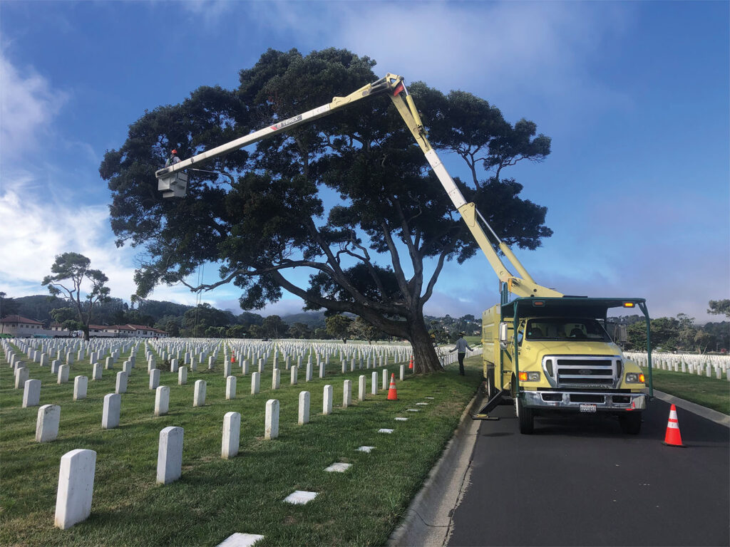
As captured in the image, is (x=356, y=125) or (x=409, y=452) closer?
(x=409, y=452)

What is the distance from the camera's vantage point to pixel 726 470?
20.5 feet

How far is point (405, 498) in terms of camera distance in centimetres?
469

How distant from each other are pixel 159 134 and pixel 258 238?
7.78m

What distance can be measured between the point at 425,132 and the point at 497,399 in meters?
10.2

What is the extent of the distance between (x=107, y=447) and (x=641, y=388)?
875cm

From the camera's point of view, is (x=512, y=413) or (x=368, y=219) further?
(x=368, y=219)

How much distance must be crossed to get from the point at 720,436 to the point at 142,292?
799 inches

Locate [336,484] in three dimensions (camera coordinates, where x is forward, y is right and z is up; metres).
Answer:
(5.08, -0.32, -2.32)

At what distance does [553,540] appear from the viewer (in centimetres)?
402

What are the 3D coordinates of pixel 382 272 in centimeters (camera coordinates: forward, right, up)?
(2519, 95, 6)

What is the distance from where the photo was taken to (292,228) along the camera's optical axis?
19531 millimetres

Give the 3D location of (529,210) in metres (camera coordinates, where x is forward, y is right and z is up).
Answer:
(22.84, 8.12, 3.12)

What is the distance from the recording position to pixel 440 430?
837cm

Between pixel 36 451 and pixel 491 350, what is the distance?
33.1 feet

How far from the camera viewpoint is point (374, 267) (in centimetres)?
2511

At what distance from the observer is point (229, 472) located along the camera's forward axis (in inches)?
214

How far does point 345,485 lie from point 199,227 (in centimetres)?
1711

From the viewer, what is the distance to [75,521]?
12.8ft

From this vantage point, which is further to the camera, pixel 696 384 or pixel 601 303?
pixel 696 384

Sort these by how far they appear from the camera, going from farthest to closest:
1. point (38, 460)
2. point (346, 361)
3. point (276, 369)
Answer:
point (346, 361), point (276, 369), point (38, 460)

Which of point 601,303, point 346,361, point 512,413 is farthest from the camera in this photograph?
point 346,361

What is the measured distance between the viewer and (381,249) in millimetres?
26375
